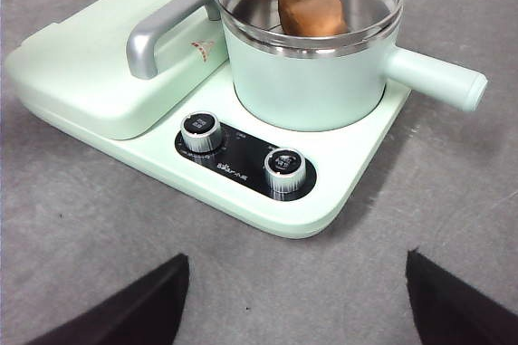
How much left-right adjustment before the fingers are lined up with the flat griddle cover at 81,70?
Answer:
20 cm to the left.
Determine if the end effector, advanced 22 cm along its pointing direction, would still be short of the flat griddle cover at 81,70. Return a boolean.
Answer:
true
